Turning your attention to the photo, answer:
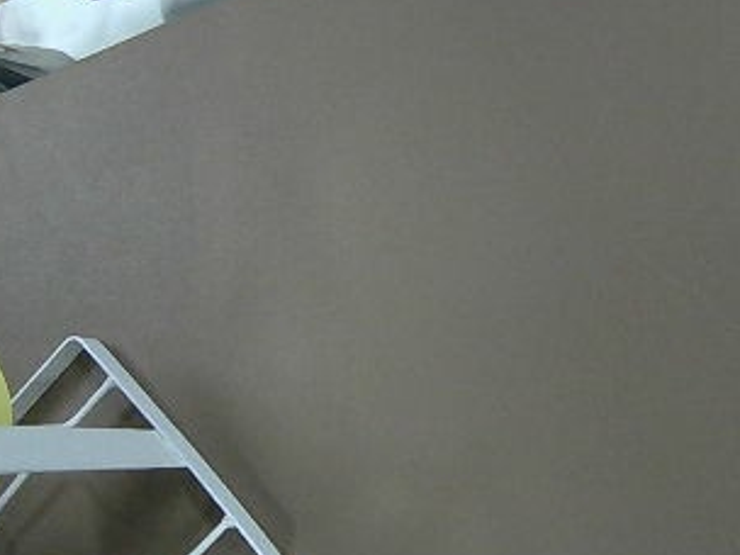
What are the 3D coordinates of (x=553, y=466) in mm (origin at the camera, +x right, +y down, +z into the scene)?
(69, 71, 422)

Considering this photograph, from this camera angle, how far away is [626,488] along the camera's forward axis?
412 millimetres

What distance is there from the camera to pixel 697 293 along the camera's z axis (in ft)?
1.351

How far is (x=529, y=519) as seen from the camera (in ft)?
1.387

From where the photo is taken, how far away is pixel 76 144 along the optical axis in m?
0.513

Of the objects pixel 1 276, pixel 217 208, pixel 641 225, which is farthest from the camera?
pixel 1 276

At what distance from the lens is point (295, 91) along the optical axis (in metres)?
0.481

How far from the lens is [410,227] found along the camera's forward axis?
45.5 centimetres

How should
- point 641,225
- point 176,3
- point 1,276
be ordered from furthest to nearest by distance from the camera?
1. point 176,3
2. point 1,276
3. point 641,225

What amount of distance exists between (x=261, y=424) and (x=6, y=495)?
11.3 centimetres

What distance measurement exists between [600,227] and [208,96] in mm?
180

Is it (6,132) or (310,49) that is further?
(6,132)

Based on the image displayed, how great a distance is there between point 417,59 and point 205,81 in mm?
95

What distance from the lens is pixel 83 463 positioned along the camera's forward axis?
402 millimetres

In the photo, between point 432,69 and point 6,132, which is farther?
point 6,132

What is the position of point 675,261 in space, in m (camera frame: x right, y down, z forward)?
(0.115, -0.006, 0.416)

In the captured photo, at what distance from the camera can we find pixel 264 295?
473mm

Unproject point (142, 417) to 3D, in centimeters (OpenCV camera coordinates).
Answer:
(-9.2, 5.7, 48.3)

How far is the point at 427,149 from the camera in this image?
1.500 feet

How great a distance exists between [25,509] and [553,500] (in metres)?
0.224

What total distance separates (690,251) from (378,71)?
0.149 metres

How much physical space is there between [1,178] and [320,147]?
0.495 ft

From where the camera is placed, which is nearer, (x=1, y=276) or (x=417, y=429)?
(x=417, y=429)
